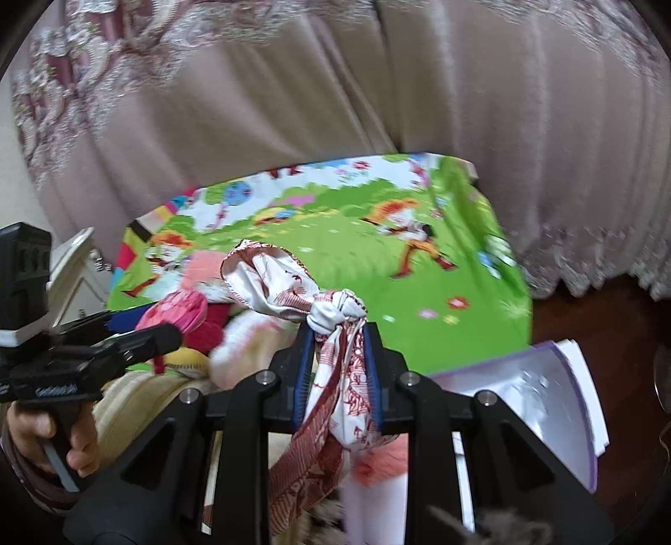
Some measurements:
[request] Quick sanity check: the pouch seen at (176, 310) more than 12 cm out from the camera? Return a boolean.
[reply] true
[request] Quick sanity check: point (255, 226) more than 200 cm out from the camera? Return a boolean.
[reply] false
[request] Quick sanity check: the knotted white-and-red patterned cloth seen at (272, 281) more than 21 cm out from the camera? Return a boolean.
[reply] false
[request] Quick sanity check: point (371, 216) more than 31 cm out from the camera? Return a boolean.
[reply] true
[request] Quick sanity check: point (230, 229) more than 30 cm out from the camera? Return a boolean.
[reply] true
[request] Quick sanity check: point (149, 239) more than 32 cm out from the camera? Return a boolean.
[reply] true
